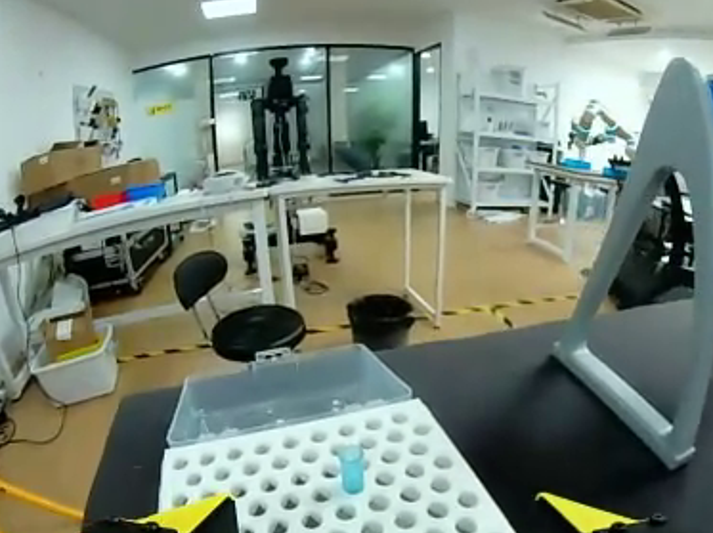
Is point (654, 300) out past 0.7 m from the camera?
yes
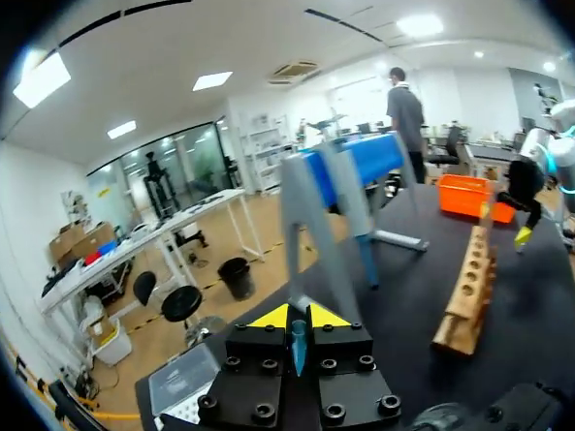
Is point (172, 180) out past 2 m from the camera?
yes
